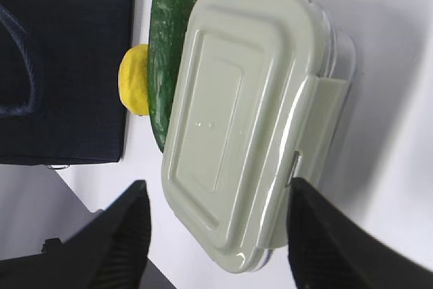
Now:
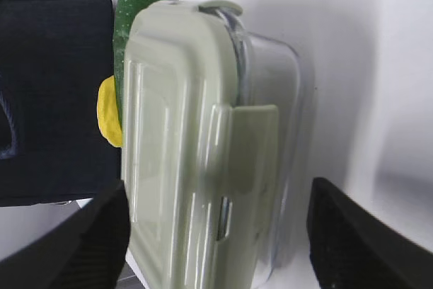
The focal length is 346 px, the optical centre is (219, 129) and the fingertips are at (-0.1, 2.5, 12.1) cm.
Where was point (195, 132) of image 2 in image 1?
[277, 97]
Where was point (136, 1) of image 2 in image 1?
out of view
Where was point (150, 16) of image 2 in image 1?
out of view
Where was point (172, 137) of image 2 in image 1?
[248, 100]
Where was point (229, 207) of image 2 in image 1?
[298, 160]
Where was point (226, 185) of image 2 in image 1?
[299, 142]
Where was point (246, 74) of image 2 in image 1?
[330, 52]
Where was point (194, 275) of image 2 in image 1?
[258, 216]
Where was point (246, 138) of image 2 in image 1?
[322, 104]
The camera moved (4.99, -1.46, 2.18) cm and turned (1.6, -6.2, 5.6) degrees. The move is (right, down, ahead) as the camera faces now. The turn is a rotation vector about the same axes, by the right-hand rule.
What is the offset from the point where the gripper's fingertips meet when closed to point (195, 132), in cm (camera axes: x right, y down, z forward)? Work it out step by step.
Match in image 1: (277, 97)
Lens distortion: small
Corrected for the turn = (277, 97) rotated by (-1.6, 6.2, -5.6) degrees = (313, 99)
Shift in x = 313 - 195 = 118 px
Pixels from centre = 313 - 219 = 94 px
Depth = (focal length × move right - pixels from centre × move ahead) / shift = (346 × 4.99 - 94 × 2.18) / 118 = (1726.54 - 204.92) / 118 = 1521.62 / 118 = 12.9 cm
Right of the camera = (x - centre x) × depth / focal length = (195 - 219) × 12.9 / 346 = -0.9 cm
Down from the camera = (y - centre y) × depth / focal length = (132 - 129) × 12.9 / 346 = 0.1 cm
Offset = (right, down, depth) - fingertips = (-0.9, 0.1, 12.9) - (-0.1, 2.5, 12.1) = (-0.8, -2.4, 0.8) cm
Is that point where the fingertips would close? no
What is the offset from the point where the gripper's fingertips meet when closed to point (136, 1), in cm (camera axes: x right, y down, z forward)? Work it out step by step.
Match in image 1: out of view, so can't triangulate
Depth ≈ 26.1 cm
Right of the camera = (x - centre x) × depth / focal length = (136 - 219) × 26.1 / 346 = -6.3 cm
Down from the camera = (y - centre y) × depth / focal length = (1 - 129) × 26.1 / 346 = -9.7 cm
Offset = (right, down, depth) - fingertips = (-6.3, -9.7, 26.1) - (-0.1, 2.5, 12.1) = (-6.2, -12.2, 14.0) cm
Is that point where the fingertips would close? no
